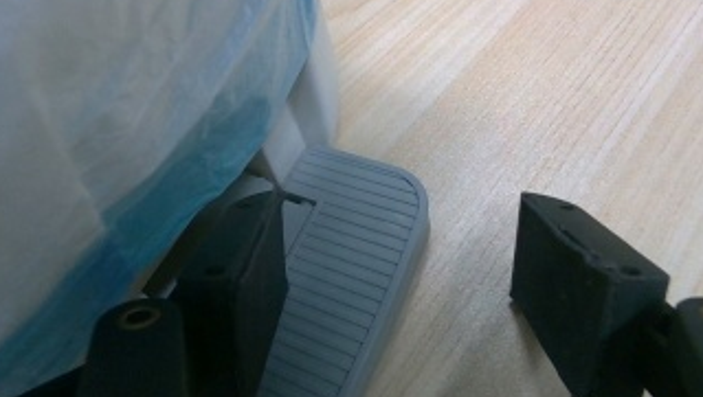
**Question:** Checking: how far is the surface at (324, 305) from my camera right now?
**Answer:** 10.8 centimeters

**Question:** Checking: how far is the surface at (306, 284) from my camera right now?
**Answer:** 11.1 centimeters

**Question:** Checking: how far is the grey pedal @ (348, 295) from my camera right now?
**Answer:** 10.8 centimeters

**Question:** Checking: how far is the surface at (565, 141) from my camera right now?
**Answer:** 13.1 centimeters

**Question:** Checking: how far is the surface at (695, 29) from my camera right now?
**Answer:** 14.6 centimeters

